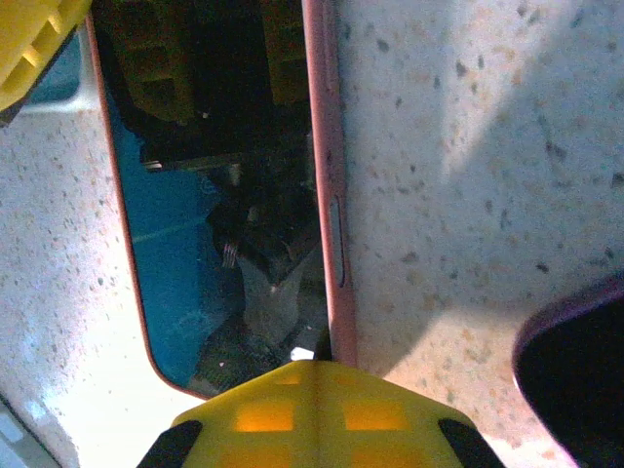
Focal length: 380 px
Is the glossy dark screen at pixel (195,224) farther from the camera than the surface at (476,283)? Write 1 for yes and 0 for no.
1
In this image, is the surface at (291,285) over 6 centimetres away from the camera? Write 1 for yes and 0 for no.
1
Need depth of the surface at (395,248) from the camera. Give it in centimetres.
About 8.7 centimetres
What depth does the camera see the surface at (537,296) at (centimetres)?
About 7.5 centimetres
Tell me the distance from the camera to the surface at (331,297). Give it in centimetres.
About 8.4 centimetres
Please compute the straight-line distance between the glossy dark screen at pixel (195,224) and the surface at (415,257). Give it in centimetres.
About 6.2 centimetres
For this image, determine the depth of the surface at (415,257). Give it in centimetres.
About 8.5 centimetres
what depth is the surface at (258,131) at
Give it in centimetres.
About 9.3 centimetres
